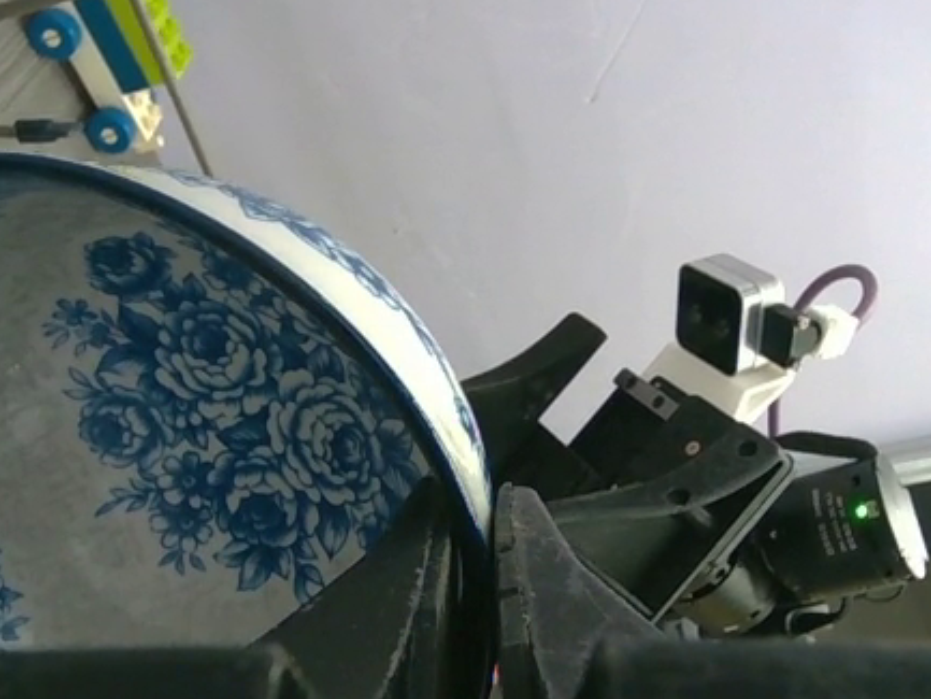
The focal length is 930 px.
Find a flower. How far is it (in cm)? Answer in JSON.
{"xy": [127, 263], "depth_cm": 15.0}
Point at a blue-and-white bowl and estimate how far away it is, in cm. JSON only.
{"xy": [127, 409], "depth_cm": 16.7}
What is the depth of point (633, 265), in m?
0.76
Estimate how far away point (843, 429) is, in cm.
87.6
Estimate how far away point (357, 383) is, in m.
0.15
